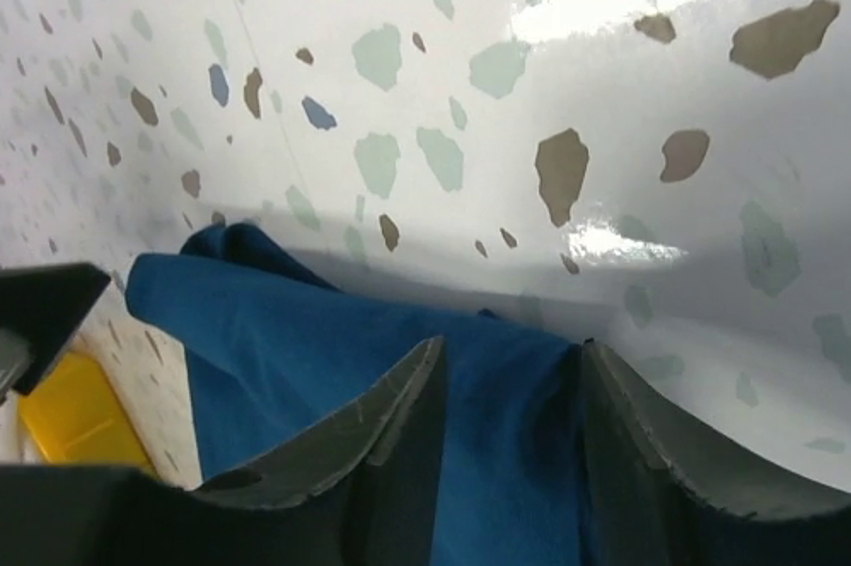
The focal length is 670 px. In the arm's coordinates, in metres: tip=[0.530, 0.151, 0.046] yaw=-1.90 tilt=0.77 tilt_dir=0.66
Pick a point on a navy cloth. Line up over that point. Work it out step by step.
Navy cloth: at (283, 346)
Going straight down, the gripper lands at: (587, 300)
Offset right in the picture ≈ -0.085 m
Offset up in the picture ≈ -0.030 m
Picture right, in the arm's axes = (cos(yaw), sin(yaw)) = (cos(-1.90), sin(-1.90)) = (-0.323, -0.946)
Picture up, in the arm's axes = (-sin(yaw), cos(yaw)) = (0.946, -0.323)
Move = offset right · picture right + offset up · picture up = -0.085 · (-0.323, -0.946) + (-0.030) · (0.946, -0.323) = (-0.001, 0.090) m
Target = tip + move = (0.530, 0.151) + (-0.001, 0.090) = (0.529, 0.241) m
Length of the move = √((-0.001)² + 0.090²) = 0.090 m
Lined up already (within 0.02 m)? 0.090 ≥ 0.02, so no
